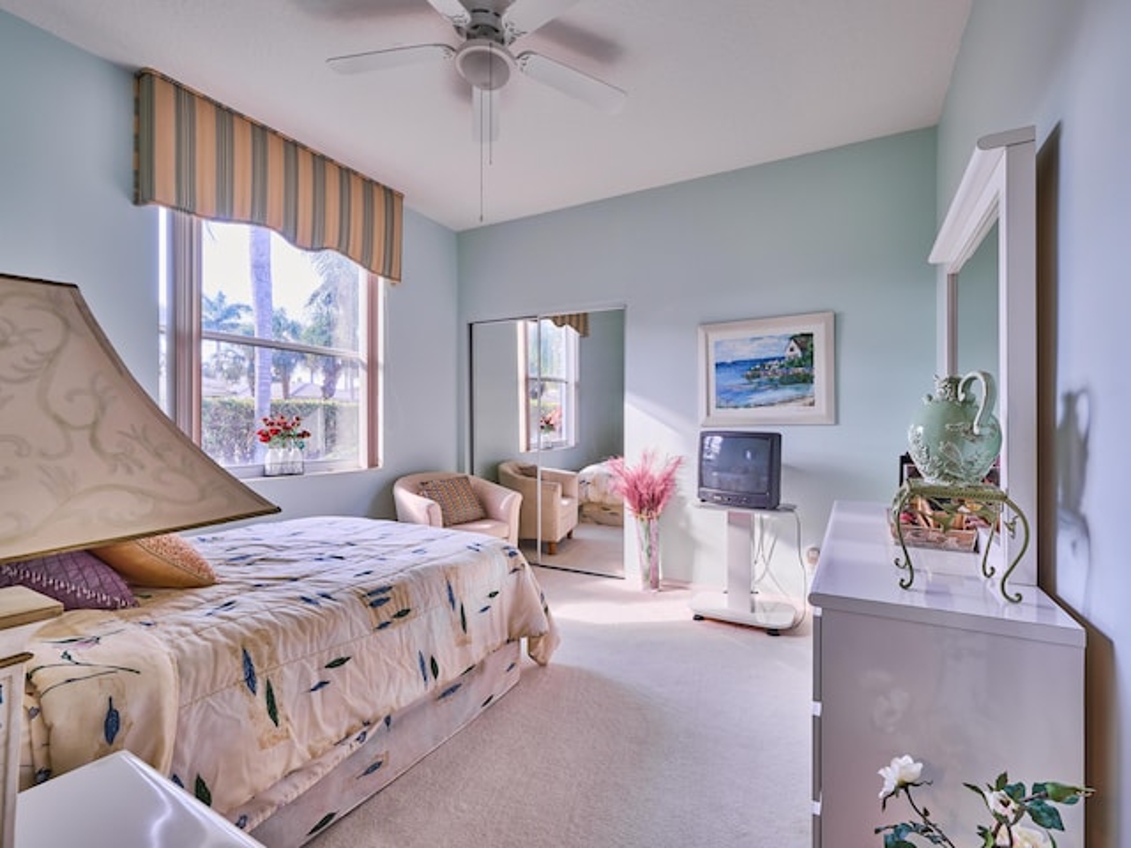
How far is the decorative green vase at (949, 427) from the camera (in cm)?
123.3
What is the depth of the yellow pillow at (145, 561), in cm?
154.9
